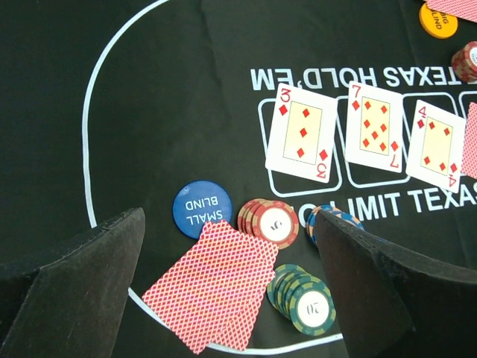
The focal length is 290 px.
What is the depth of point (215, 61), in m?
0.27
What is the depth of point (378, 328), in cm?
8.6
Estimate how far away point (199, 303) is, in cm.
22.8
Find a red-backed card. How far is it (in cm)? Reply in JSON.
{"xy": [469, 156], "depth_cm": 31.1}
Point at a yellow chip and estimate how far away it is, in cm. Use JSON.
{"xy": [441, 25], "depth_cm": 33.5}
